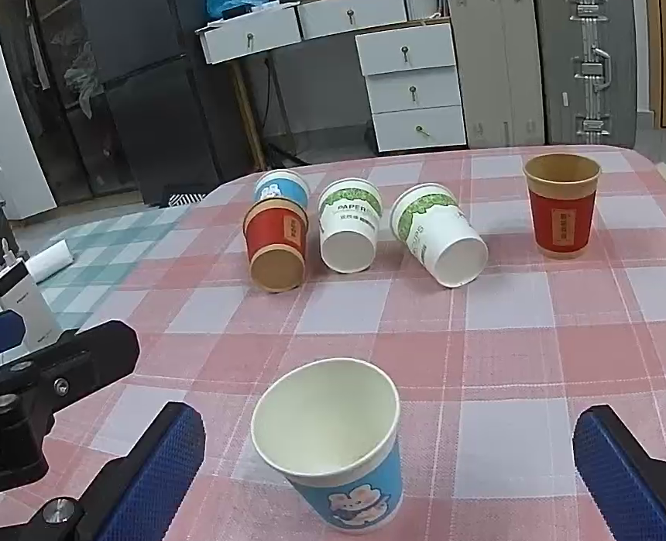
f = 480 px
From the camera, how far is pixel 289,353? Use cm.
Answer: 39.6
camera to pixel 443,371 distance pls
Use cm.
Answer: 33.3
Give the range difference of pixel 317,124 relative to pixel 621,222. Use cm.
Answer: 199.0
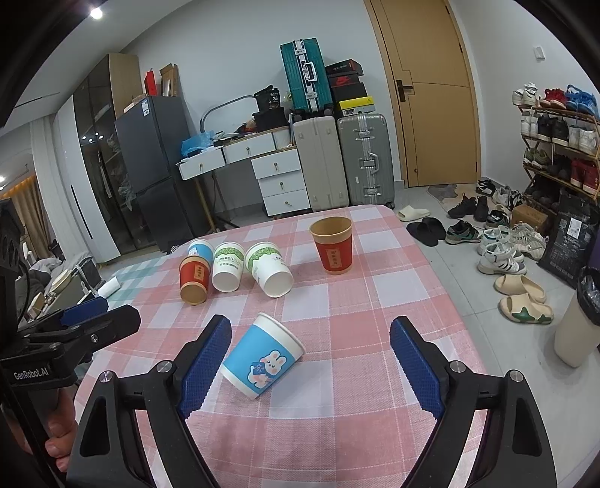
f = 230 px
From the camera, how far is pixel 425,123? Use cm.
Answer: 188.1
camera to pixel 194,109 distance pls
Use cm.
Answer: 178.0
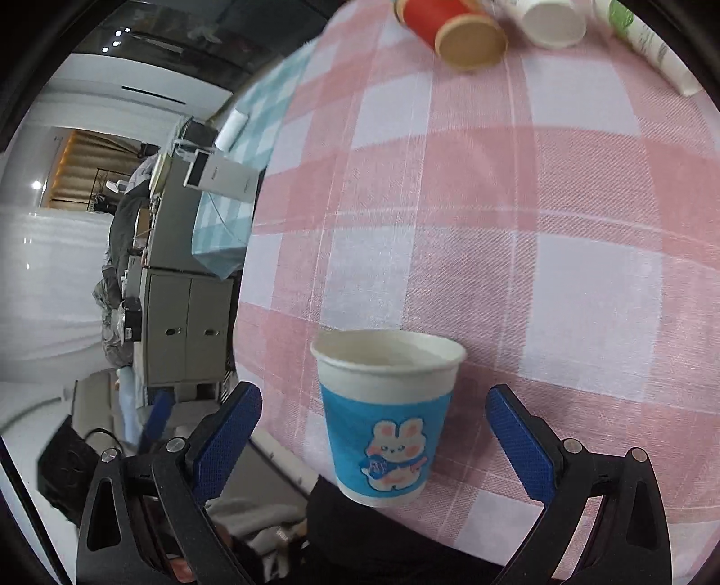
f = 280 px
From the camera, how far is pixel 381,535? Use cm.
Answer: 16.6
camera to pixel 505,243 distance pls
Use cm.
Answer: 13.2
